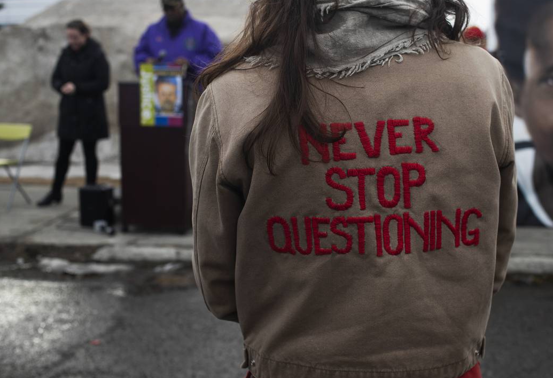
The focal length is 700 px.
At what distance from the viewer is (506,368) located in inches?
147

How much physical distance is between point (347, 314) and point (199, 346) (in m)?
2.94

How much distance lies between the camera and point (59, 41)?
11.5m

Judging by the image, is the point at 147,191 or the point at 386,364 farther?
the point at 147,191

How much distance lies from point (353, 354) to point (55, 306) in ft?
12.9

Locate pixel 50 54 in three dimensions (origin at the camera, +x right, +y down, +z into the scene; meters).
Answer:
(-3.67, -2.20, 11.53)

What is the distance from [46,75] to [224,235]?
10.9 metres

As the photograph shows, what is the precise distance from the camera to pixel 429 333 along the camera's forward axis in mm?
1313

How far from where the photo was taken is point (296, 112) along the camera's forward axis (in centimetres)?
127

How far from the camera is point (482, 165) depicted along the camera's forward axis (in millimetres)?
1331

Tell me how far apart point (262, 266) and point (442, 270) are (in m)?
0.35

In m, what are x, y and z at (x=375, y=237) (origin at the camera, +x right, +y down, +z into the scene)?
(0.18, 0.09, 1.29)

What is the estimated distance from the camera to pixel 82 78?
757 centimetres

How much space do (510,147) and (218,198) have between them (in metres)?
0.61

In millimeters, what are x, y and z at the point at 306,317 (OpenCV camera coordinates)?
(58, 244, 1324)

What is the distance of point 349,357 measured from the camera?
4.29 feet

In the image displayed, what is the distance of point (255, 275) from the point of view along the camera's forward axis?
138cm

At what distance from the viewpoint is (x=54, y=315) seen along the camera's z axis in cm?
467

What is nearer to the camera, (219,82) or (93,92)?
(219,82)

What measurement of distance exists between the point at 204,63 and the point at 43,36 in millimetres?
10715

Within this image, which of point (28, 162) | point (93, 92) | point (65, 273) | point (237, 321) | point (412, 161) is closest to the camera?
point (412, 161)

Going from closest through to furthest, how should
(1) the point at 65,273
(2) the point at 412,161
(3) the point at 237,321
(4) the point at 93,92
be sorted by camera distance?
(2) the point at 412,161 < (3) the point at 237,321 < (1) the point at 65,273 < (4) the point at 93,92

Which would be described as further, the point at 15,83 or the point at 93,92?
the point at 15,83
